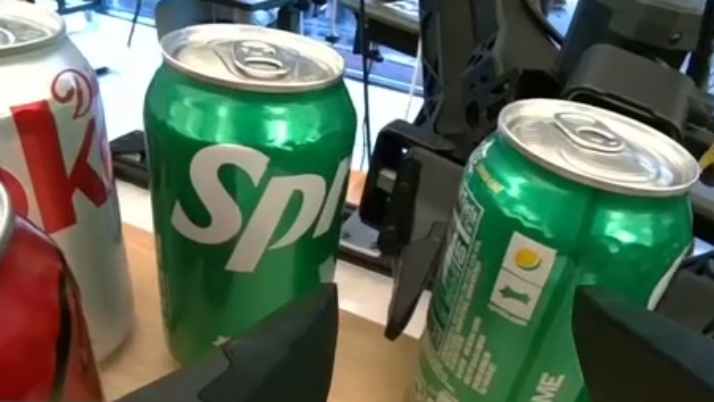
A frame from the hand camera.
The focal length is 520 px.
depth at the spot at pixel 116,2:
339.5 centimetres
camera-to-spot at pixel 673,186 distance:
12.1 centimetres
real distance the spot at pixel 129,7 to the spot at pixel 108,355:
367.2 centimetres
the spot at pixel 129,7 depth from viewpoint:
337.7 centimetres
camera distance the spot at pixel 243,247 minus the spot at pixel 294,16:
-184.3 centimetres
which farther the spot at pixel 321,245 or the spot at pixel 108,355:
the spot at pixel 108,355
